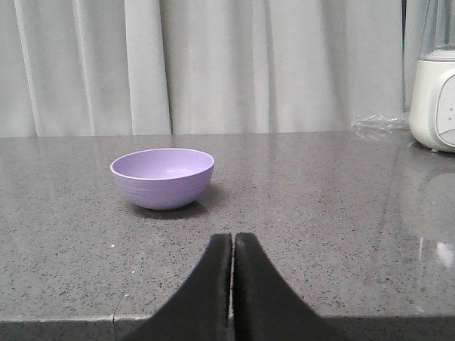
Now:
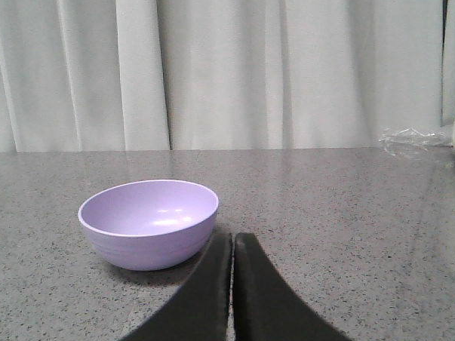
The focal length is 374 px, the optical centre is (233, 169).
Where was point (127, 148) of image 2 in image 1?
[134, 133]
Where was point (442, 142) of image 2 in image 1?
[404, 125]
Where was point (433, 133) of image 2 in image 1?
[396, 118]
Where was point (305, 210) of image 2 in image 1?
[282, 175]
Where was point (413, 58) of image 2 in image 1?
[379, 54]
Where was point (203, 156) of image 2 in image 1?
[200, 139]
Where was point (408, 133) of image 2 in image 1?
[376, 118]
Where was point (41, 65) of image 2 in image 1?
[59, 61]
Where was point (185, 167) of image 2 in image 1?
[185, 147]
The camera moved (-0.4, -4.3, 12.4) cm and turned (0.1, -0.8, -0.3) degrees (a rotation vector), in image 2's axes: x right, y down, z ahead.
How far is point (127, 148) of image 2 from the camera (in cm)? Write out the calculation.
Same point in image 1: (134, 133)
Lens distortion: small
Corrected for the turn = (134, 133) rotated by (-0.1, 0.8, 0.3) degrees = (140, 133)
Parallax in y = 133 - 148 = -15 px
Pixels from centre = 133 - 169 = -36 px
Depth = (focal length * move down - pixels from centre * move ahead) / parallax = (374 * (-4.3) - (-36) * 12.4) / (-15) = (-1608.2 - (-446.4)) / (-15) = -1161.8 / (-15) = 77.5 cm
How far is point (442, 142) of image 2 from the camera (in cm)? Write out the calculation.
Same point in image 1: (404, 125)
Lens distortion: small
Corrected for the turn = (404, 125) rotated by (-0.1, 0.8, 0.3) degrees = (411, 126)
Parallax in x = 411 - 442 = -31 px
Pixels from centre = 411 - 233 = 178 px
Depth = (focal length * move right - pixels from centre * move ahead) / parallax = (374 * (-0.4) - 178 * 12.4) / (-31) = (-149.6 - 2207.2) / (-31) = -2356.8 / (-31) = 76.0 cm
